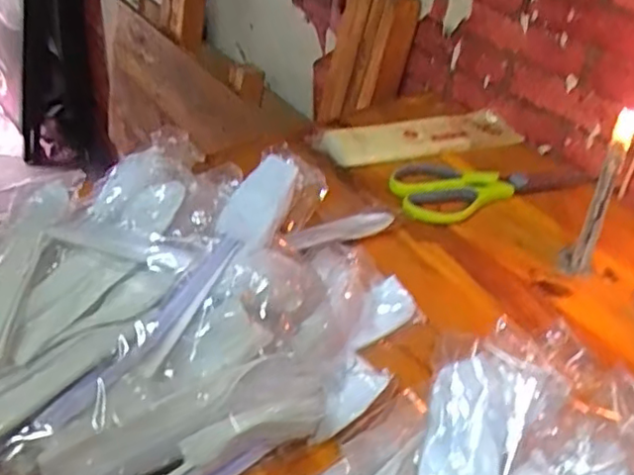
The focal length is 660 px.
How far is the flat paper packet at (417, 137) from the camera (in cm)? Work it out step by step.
Opposite edges: (319, 151), (511, 127)
Real size across the line of sight: about 19.0 cm
Size in pixels = sqrt((511 - 319)^2 + (151 - 127)^2) = 193 px
Distance = focal length * real size / size in pixels = 660 * 19.0 / 193 = 65.0 cm
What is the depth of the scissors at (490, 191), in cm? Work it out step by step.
Opposite edges: (394, 170), (592, 182)
Real size across the line of sight: about 18.1 cm
Size in pixels = sqrt((592 - 394)^2 + (182 - 170)^2) = 198 px
Distance = focal length * real size / size in pixels = 660 * 18.1 / 198 = 60.3 cm
